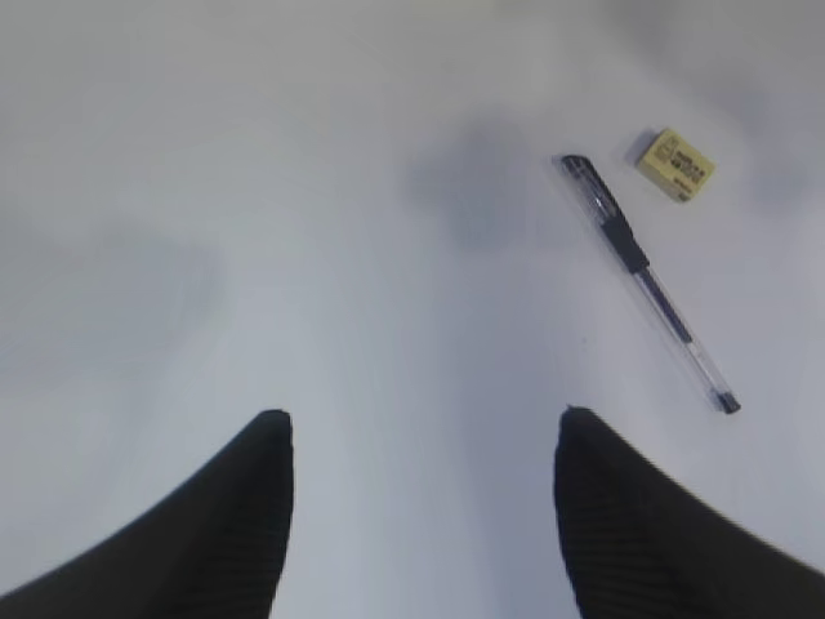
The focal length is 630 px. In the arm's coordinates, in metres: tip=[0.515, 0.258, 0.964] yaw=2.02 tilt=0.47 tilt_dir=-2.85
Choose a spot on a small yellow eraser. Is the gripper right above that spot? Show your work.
Small yellow eraser: at (677, 168)
Where the gripper would land: (386, 390)
Error right in the image ≈ 0.144 m
Error up in the image ≈ 0.112 m
Image right, in the arm's axes = (cos(yaw), sin(yaw)) = (cos(2.02), sin(2.02)) = (-0.434, 0.901)
Image up, in the arm's axes = (-sin(yaw), cos(yaw)) = (-0.901, -0.434)
Move = error right × image right + error up × image up = 0.144 × (-0.434, 0.901) + 0.112 × (-0.901, -0.434) = (-0.163, 0.081) m
New position = tip + move = (0.515, 0.258) + (-0.163, 0.081) = (0.352, 0.339) m
Length of the move = √((-0.163)² + 0.081²) = 0.182 m
Lined up (within 0.02 m)? 0.182 ≥ 0.02, so no
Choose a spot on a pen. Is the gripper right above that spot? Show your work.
Pen: at (602, 205)
Where the gripper would land: (386, 390)
Error right in the image ≈ 0.107 m
Error up in the image ≈ 0.093 m
Image right, in the arm's axes = (cos(yaw), sin(yaw)) = (cos(2.02), sin(2.02)) = (-0.434, 0.901)
Image up, in the arm's axes = (-sin(yaw), cos(yaw)) = (-0.901, -0.434)
Move = error right × image right + error up × image up = 0.107 × (-0.434, 0.901) + 0.093 × (-0.901, -0.434) = (-0.130, 0.056) m
New position = tip + move = (0.515, 0.258) + (-0.130, 0.056) = (0.385, 0.314) m
Length of the move = √((-0.130)² + 0.056²) = 0.142 m
Lined up (within 0.02 m)? 0.142 ≥ 0.02, so no
